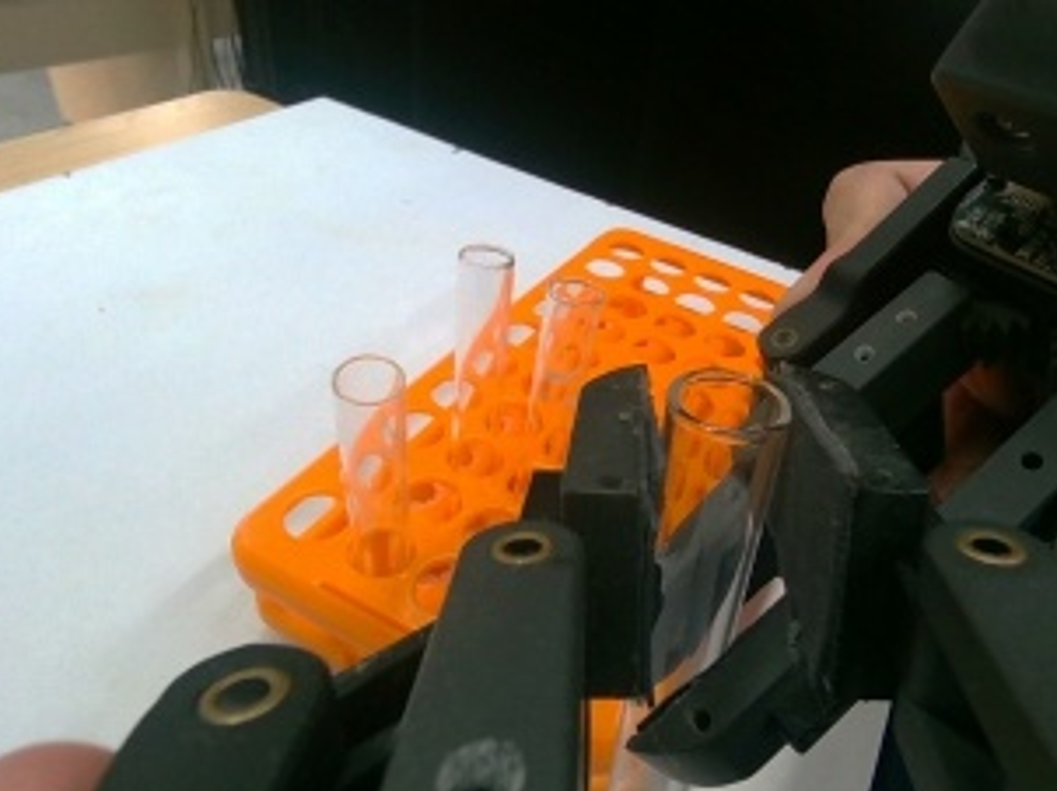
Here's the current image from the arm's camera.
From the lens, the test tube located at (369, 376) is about 16.2 cm away.
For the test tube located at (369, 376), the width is 1.4 cm.
